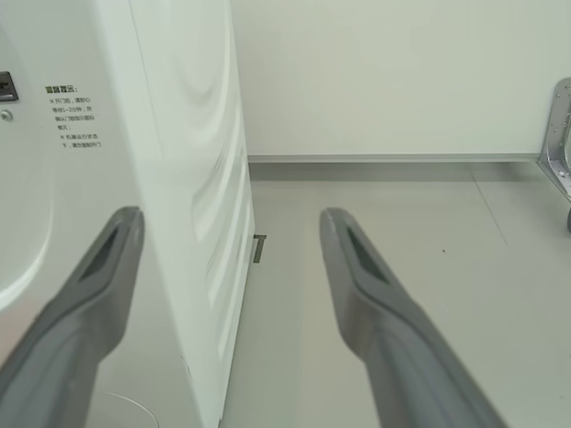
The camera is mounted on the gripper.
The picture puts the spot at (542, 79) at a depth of 90.5 centimeters.
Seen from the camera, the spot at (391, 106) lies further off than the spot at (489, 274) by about 12.6 centimeters.
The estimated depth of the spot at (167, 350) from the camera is 42.0 centimeters.
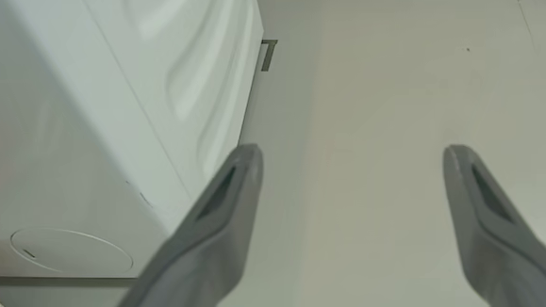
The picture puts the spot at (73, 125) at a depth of 32.4 centimeters.
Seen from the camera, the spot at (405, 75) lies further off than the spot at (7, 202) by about 30.1 centimeters.
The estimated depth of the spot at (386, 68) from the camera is 73.2 centimeters.
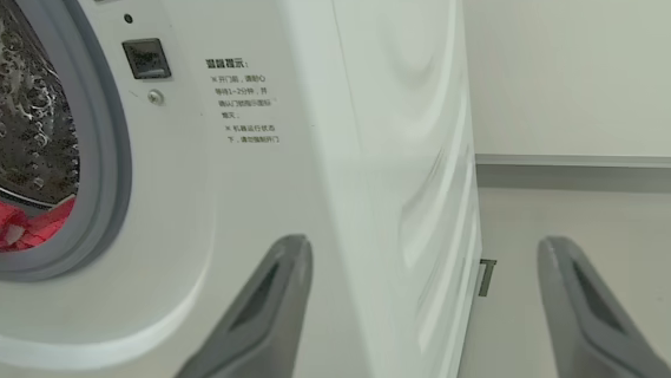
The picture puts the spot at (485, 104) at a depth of 93.3 centimeters.
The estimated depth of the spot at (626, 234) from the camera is 86.2 centimeters.
